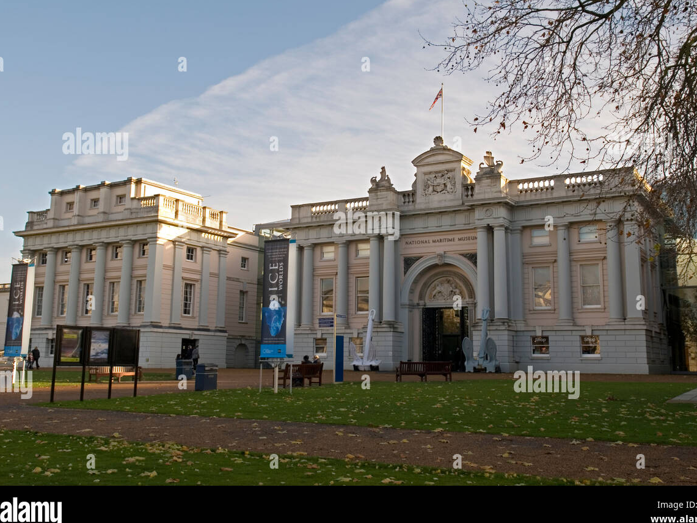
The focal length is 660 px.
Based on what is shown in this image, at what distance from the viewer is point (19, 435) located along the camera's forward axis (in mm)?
11624

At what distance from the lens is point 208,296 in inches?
2091

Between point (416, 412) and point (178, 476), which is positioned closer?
point (178, 476)

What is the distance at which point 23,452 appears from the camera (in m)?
9.65

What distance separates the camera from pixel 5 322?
7498 cm

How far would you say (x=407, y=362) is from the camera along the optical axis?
2880 centimetres

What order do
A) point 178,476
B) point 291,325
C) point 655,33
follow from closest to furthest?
point 178,476, point 655,33, point 291,325

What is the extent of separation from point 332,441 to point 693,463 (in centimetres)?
527

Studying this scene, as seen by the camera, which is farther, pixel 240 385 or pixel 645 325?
pixel 645 325

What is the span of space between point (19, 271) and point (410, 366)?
28.3 metres

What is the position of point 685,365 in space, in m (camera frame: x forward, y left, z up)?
(40.51, -20.74, -6.42)

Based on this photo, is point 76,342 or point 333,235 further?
point 333,235

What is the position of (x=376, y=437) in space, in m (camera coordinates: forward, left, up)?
(11.38, -0.48, -3.00)

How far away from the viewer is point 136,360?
18.9 metres

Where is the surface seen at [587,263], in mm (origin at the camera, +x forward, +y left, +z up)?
(38080, -13843, -89)

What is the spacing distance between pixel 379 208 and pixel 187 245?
17.2m

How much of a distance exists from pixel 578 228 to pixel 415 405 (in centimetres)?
2536

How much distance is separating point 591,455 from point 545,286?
103 ft

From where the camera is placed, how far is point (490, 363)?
37256 millimetres

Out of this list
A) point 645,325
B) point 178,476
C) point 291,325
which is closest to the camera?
point 178,476

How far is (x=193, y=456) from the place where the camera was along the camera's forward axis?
30.4 ft

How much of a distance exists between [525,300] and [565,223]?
202 inches

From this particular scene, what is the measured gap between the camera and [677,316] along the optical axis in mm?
41349
